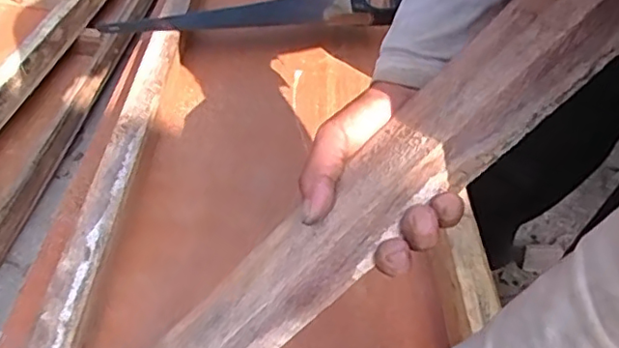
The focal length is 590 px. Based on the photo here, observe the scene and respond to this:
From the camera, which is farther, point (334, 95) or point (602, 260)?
point (334, 95)

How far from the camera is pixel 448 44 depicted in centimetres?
40.7

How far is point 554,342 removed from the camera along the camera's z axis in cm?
28.4

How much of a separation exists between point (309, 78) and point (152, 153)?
0.972 ft

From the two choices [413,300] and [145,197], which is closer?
[413,300]

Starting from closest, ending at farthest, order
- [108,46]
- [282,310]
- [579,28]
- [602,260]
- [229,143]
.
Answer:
[602,260]
[579,28]
[282,310]
[229,143]
[108,46]

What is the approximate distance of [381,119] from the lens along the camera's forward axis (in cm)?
39.3

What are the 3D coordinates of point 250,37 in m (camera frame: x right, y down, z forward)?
(-0.095, -0.217, 0.936)

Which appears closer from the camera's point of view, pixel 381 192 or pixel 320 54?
pixel 381 192

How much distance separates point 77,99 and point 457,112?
41.50 inches

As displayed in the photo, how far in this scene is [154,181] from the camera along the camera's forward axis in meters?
0.682

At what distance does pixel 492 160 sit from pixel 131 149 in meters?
0.422

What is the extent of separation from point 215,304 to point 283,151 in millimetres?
365

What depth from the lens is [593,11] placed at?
0.322 metres

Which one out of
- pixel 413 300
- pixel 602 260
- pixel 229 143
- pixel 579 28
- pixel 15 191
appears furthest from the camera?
pixel 15 191

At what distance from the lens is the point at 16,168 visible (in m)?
1.102

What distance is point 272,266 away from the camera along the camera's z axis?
39.4 cm

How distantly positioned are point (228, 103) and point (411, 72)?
1.534 ft

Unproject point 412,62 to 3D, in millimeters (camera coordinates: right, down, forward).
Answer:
(69, -75, 406)

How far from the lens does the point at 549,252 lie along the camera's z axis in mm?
1138

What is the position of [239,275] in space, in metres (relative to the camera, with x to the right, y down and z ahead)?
(-0.050, 0.073, 0.418)

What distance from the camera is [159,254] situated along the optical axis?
1.965ft

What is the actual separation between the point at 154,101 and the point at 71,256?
259mm
